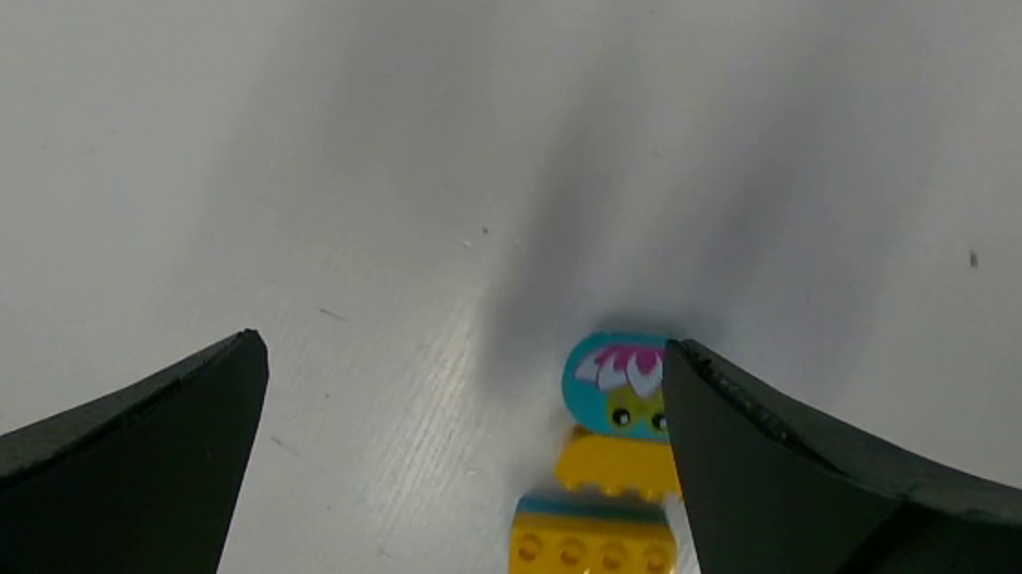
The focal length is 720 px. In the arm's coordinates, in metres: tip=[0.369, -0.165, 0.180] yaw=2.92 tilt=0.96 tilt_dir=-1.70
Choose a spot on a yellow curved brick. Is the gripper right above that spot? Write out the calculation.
Yellow curved brick: pixel (617, 464)
Spot straight below the gripper: (531, 334)
Gap right in the image ≈ 0.037 m
Gap up in the image ≈ -0.049 m
Image right, in the arm's axes = (cos(yaw), sin(yaw)) = (cos(2.92), sin(2.92)) = (-0.976, 0.220)
Image up, in the arm's axes = (-sin(yaw), cos(yaw)) = (-0.220, -0.976)
Move = gap right * image right + gap up * image up = 0.037 * (-0.976, 0.220) + (-0.049) * (-0.220, -0.976) = (-0.025, 0.056) m
Goal = tip + move = (0.369, -0.165) + (-0.025, 0.056) = (0.344, -0.109) m
Distance to move = sqrt((-0.025)^2 + 0.056^2) = 0.061 m
Lined up (within 0.02 m)? 0.061 >= 0.02, so no
